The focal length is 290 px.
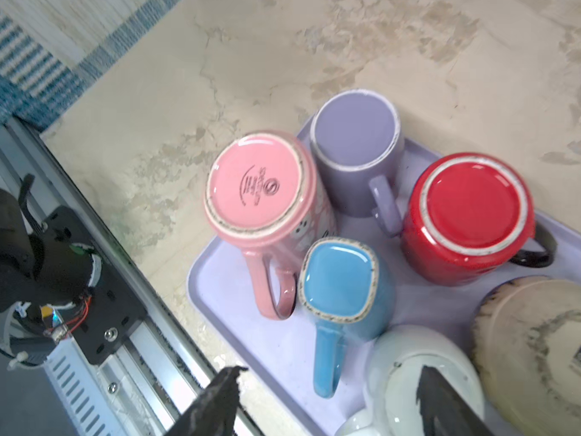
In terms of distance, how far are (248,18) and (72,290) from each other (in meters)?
0.400

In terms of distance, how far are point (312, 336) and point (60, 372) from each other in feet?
0.917

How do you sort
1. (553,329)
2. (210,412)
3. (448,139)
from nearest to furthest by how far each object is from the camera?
(210,412) < (553,329) < (448,139)

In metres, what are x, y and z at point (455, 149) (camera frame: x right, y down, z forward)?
(0.178, -0.069, 0.288)

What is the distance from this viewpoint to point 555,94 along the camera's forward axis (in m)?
0.273

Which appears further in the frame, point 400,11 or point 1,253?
point 400,11

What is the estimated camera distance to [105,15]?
0.522 metres

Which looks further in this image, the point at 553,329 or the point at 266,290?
the point at 266,290

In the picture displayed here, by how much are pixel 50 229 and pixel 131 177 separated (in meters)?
0.109

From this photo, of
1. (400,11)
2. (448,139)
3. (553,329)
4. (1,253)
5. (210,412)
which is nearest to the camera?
(210,412)

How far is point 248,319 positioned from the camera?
29.6 centimetres

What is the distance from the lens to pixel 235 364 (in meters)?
0.289

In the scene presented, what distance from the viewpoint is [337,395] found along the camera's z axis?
9.83 inches

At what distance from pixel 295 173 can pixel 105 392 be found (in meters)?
0.299

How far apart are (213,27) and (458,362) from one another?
0.506 metres

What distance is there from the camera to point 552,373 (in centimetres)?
14.0

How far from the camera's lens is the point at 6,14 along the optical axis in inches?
17.98

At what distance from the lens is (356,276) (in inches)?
6.97

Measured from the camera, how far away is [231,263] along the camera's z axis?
1.052 feet

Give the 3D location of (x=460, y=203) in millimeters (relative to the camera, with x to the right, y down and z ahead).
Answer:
(120, -10, 188)

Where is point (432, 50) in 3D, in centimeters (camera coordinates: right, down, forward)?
(17.4, -19.2, 33.4)

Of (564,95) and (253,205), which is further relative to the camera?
(564,95)

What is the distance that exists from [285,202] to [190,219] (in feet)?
0.651
